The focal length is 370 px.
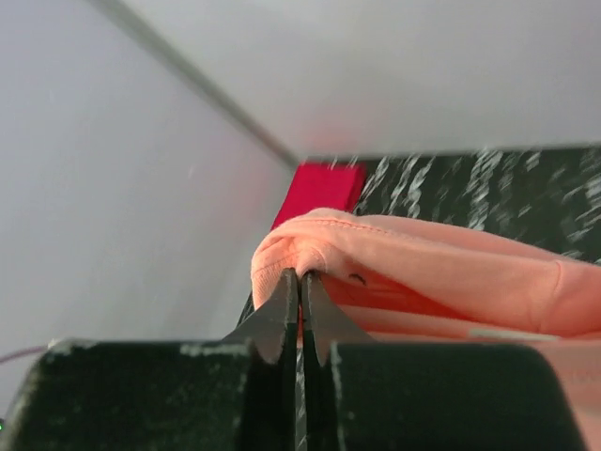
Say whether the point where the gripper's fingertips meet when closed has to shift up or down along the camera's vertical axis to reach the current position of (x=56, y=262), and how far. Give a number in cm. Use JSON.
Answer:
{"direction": "down", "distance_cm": 4.5}

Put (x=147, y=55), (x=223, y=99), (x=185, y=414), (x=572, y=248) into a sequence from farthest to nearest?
(x=223, y=99) → (x=147, y=55) → (x=572, y=248) → (x=185, y=414)

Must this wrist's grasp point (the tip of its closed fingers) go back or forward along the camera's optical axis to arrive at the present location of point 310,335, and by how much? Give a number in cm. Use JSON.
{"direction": "back", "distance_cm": 6.6}

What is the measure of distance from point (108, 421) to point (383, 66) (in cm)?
67.7

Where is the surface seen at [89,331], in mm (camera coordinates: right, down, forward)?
(-448, 212, 760)

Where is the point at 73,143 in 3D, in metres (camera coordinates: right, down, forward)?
(-0.448, -0.167, 0.707)

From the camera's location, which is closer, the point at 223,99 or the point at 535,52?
the point at 535,52

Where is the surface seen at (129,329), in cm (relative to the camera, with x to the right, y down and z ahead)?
(-39.0, 22.2, 81.4)

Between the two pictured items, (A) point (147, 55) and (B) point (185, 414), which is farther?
(A) point (147, 55)

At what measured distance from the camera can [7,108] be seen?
0.633m

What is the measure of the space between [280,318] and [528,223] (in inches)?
25.87

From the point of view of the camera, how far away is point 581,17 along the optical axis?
43.8cm

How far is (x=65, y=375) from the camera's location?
3.2 cm

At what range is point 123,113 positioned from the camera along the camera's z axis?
2.509ft

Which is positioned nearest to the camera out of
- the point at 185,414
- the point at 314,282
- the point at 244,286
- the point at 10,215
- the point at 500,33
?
the point at 185,414

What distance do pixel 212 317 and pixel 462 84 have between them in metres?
0.773

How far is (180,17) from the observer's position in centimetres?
68.3

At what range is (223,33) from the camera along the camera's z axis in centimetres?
68.6

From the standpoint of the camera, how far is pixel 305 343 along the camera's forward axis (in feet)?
0.253

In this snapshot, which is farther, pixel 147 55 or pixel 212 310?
pixel 212 310

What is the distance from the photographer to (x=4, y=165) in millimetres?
637

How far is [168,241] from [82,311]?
22.6cm

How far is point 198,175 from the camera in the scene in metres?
0.895

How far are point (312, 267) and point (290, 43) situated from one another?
614mm

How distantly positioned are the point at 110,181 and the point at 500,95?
2.461 feet

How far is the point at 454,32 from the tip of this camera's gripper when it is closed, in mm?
517

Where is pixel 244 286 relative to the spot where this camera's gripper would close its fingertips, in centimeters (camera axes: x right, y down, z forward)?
(-16.4, 13.7, 87.1)
